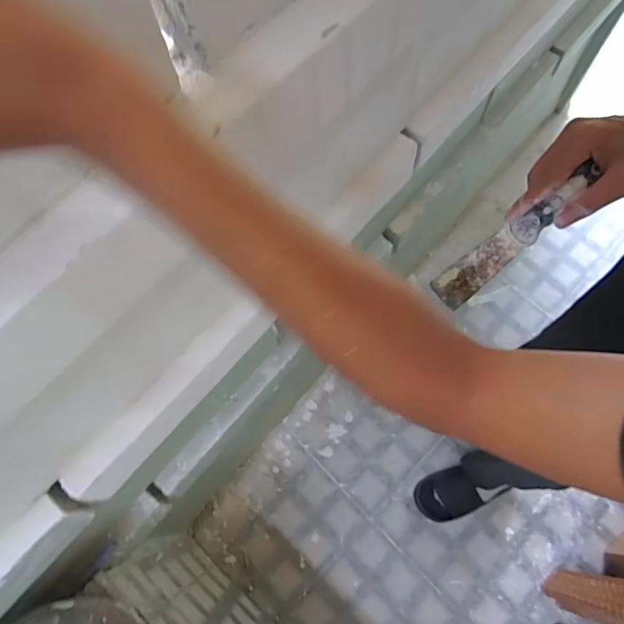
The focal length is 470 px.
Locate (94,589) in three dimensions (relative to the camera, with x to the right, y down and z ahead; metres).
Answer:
(-0.324, 0.414, 0.695)

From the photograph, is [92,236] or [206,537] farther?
[206,537]

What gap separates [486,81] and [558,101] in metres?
1.08

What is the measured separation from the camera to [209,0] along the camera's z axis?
0.977 ft

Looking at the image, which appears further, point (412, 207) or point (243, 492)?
point (243, 492)

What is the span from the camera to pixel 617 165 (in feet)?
1.24

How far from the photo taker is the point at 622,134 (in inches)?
14.82

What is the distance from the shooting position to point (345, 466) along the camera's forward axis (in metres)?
1.28

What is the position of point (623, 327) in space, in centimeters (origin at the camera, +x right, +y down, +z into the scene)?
(43.5, 2.2, 65.0)

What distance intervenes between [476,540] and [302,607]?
0.47 meters

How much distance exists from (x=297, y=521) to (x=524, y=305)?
892 mm

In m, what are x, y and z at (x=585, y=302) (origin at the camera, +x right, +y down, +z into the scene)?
(0.438, -0.015, 0.749)

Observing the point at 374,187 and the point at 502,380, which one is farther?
the point at 374,187

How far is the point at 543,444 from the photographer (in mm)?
246

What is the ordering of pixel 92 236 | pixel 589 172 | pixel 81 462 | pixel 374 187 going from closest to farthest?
1. pixel 92 236
2. pixel 589 172
3. pixel 81 462
4. pixel 374 187

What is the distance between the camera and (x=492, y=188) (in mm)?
1649

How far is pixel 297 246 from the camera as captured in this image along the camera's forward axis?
0.710 feet

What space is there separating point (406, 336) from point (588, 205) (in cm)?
26.1

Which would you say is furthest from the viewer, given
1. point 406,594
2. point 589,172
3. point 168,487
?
point 406,594

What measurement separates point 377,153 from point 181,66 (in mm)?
346

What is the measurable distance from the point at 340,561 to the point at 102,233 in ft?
3.77

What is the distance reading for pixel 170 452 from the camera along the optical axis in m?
0.78

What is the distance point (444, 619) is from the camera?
3.705 ft
